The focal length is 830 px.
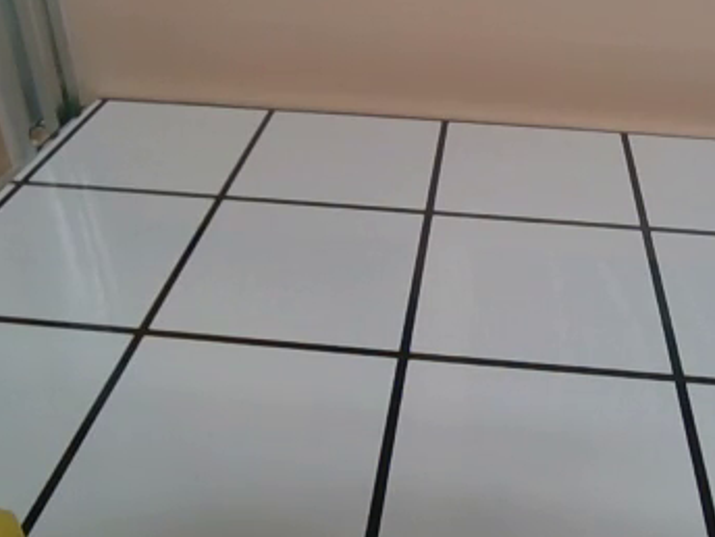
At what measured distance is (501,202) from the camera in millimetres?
390

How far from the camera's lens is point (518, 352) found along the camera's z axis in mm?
302

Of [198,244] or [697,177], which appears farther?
[697,177]

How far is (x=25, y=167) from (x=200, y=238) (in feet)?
0.396

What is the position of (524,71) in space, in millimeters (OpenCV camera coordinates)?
(99, -116, 476)

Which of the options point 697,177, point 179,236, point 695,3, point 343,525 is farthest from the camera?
point 695,3

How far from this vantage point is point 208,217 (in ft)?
1.267

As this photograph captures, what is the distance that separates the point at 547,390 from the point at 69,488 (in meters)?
0.158

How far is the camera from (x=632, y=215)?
0.378 m

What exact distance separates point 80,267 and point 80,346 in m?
0.053

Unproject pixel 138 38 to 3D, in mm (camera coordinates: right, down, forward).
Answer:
(-133, -141, 511)

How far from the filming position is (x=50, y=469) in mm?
264

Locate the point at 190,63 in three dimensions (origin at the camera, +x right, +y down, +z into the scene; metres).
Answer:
(-0.102, -0.126, 0.513)

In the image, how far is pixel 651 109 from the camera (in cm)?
47.2

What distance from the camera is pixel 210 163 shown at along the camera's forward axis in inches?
16.77

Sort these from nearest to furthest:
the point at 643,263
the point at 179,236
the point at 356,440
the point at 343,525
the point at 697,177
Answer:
the point at 343,525, the point at 356,440, the point at 643,263, the point at 179,236, the point at 697,177

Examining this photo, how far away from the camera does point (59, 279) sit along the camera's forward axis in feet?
1.139

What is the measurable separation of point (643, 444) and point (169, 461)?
15.3cm

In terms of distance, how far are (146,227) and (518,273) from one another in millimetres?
168

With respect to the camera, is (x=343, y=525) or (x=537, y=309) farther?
(x=537, y=309)

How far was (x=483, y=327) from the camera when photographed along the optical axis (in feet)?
1.030

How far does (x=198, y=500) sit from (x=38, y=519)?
0.046 meters

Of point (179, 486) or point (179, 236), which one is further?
point (179, 236)
